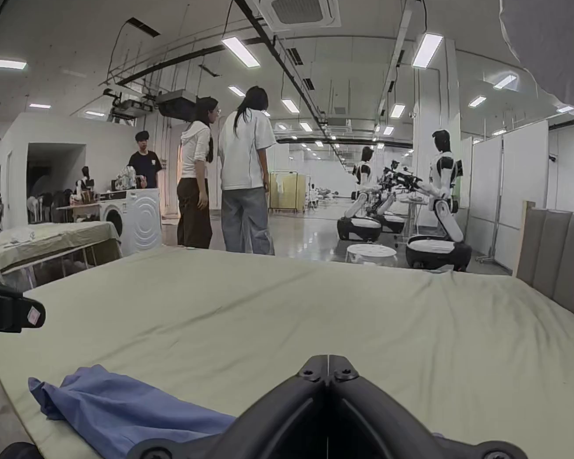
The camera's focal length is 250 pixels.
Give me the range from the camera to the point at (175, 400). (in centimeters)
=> 29.4 centimeters
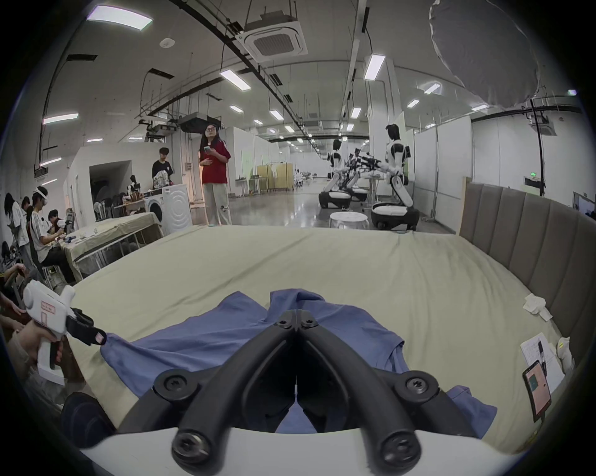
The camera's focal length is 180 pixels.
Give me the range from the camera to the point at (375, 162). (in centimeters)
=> 200.6 centimeters
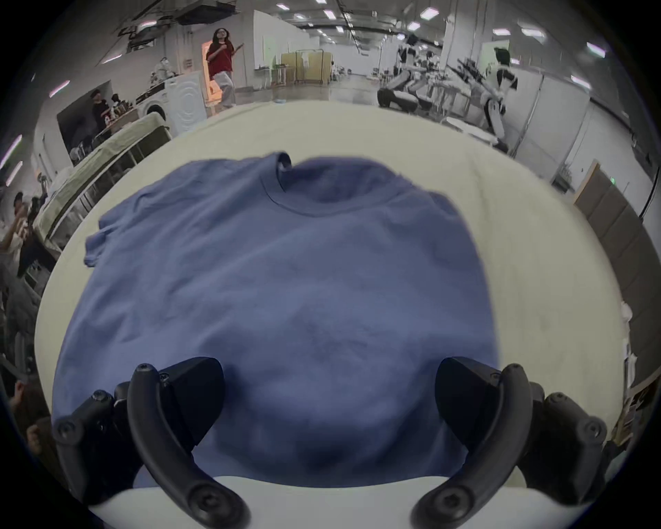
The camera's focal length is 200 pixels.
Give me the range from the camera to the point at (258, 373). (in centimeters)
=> 11.0 centimeters
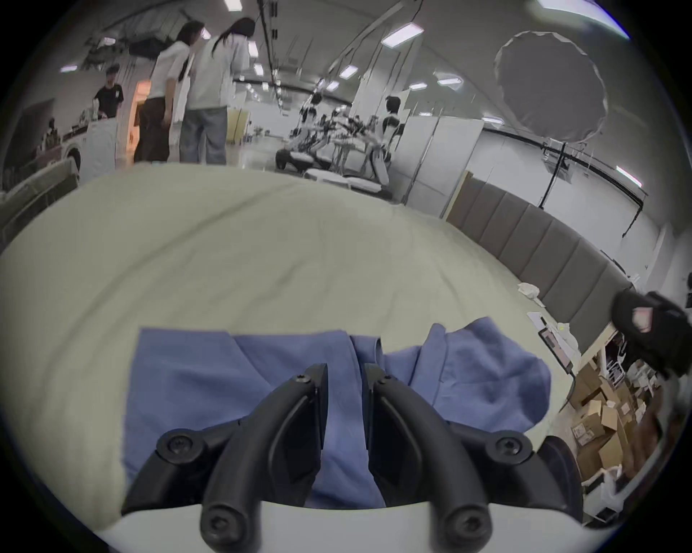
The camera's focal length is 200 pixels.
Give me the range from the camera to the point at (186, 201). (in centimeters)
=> 36.0 centimeters
